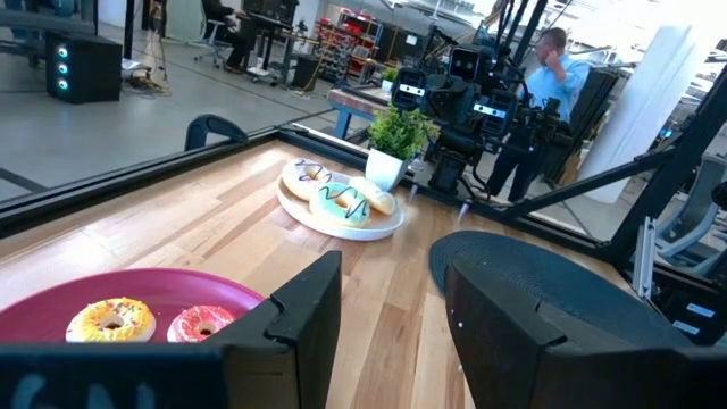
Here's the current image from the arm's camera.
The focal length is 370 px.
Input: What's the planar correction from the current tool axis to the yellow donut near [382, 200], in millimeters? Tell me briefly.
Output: You'd move 12mm to the right and 120mm down.
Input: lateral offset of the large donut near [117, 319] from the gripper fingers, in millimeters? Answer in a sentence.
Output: Lining my fingers up with the large donut near [117, 319] takes a sideways move of 181mm to the left.
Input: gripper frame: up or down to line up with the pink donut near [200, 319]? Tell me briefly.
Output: It's down.
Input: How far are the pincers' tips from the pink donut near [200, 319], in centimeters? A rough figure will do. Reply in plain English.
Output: Straight-line range from the fingertips to the pink donut near [200, 319]: 22cm.
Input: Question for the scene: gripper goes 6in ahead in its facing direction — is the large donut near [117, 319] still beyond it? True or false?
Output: false
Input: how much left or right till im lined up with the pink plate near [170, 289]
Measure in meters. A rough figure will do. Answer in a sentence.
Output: The lateral offset of the pink plate near [170, 289] from the gripper fingertips is 0.17m to the left.
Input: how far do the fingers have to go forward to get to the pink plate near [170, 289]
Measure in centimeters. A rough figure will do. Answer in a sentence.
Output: Along the gripper's pointing direction, the pink plate near [170, 289] lies ahead of the fingertips by 16cm.
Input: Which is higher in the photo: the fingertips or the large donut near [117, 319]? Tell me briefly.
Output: In the photo, the fingertips appear higher than the large donut near [117, 319].
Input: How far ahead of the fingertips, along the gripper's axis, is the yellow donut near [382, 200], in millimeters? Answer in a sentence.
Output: Ignoring sideways offset, the yellow donut near [382, 200] is ahead of the fingertips along the tool axis by 418mm.
